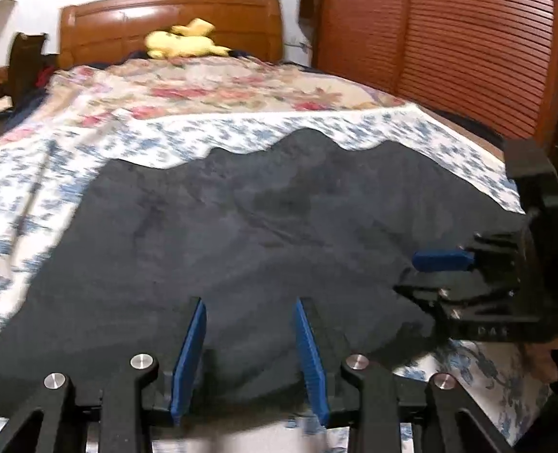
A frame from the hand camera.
Depth estimate for the spot at (x=286, y=24), please.
(1) 441 centimeters
(2) 177 centimeters
(3) 279 centimeters
(4) 695 centimeters
Answer: 2
How distant is the spot at (x=170, y=80) from the spot at (x=359, y=2)?
(1) 102 centimeters
(2) 146 centimeters
Answer: 1
Range to the spot at (x=48, y=172)?
(1) 231 centimeters
(2) 69 centimeters
(3) 126 centimeters
(4) 37 centimeters
Answer: 4
I'd like the distance from the camera to the spot at (x=359, y=2).
(1) 78 centimeters
(2) 168 centimeters
(3) 247 centimeters
(4) 115 centimeters
Answer: 4
How far off is the spot at (x=342, y=44) from whoever took this picture?
(1) 372 centimeters
(2) 136 centimeters
(3) 225 centimeters
(4) 82 centimeters
Answer: 2
Which has the larger distance to the camera, the spot at (x=123, y=87) or the spot at (x=232, y=197)?
(1) the spot at (x=232, y=197)
(2) the spot at (x=123, y=87)
Answer: 2
How far is the spot at (x=170, y=80) from where the picture was taken?
(1) 117 centimeters
(2) 246 centimeters
Answer: 1
